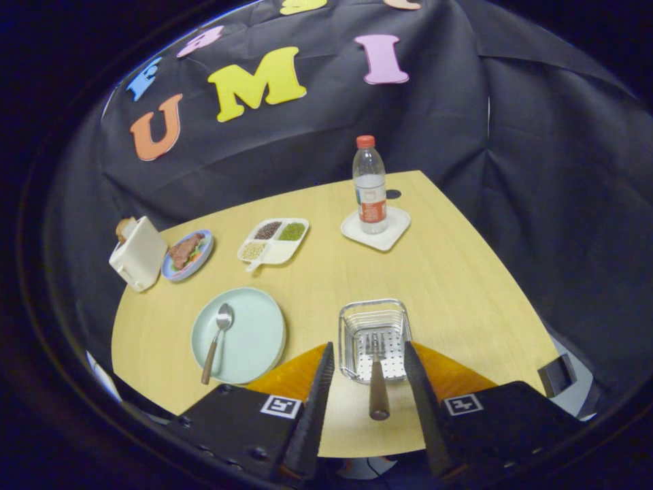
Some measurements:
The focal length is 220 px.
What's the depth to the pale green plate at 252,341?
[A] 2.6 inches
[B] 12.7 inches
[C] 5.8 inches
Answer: B
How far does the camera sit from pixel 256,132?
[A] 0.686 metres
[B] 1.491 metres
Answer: A
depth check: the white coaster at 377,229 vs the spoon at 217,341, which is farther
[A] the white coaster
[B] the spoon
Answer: A
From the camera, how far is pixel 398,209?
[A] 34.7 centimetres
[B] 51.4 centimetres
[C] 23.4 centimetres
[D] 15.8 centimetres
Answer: B
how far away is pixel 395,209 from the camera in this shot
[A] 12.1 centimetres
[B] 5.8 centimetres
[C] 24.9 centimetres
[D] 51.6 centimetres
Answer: D
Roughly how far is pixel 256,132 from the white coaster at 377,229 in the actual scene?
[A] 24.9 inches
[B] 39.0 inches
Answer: A
